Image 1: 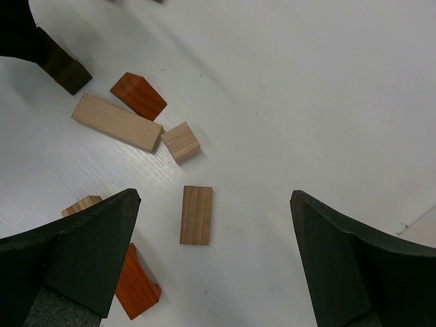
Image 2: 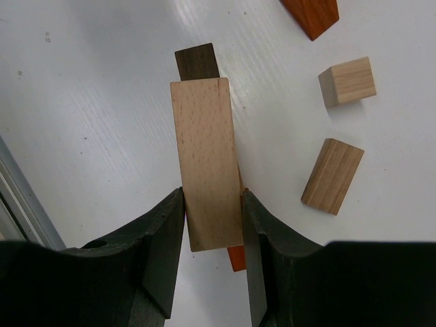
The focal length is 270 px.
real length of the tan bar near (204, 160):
87 millimetres.
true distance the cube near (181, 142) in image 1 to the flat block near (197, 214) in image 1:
75 millimetres.
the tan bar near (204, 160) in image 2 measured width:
29 millimetres.
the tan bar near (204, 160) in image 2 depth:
137 millimetres.
